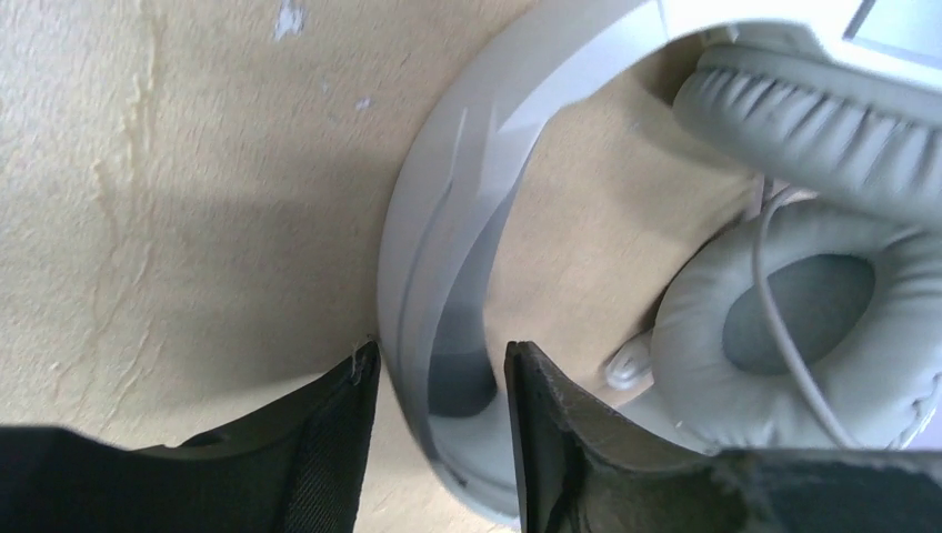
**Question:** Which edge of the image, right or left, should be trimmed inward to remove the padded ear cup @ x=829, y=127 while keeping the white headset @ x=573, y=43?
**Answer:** Right

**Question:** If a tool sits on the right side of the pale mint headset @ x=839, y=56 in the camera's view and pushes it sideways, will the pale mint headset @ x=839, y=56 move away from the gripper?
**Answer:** No

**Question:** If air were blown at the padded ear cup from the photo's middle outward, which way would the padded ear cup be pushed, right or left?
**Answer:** Right

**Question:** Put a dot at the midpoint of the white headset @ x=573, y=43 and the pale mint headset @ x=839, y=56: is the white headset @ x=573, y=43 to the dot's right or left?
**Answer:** Left

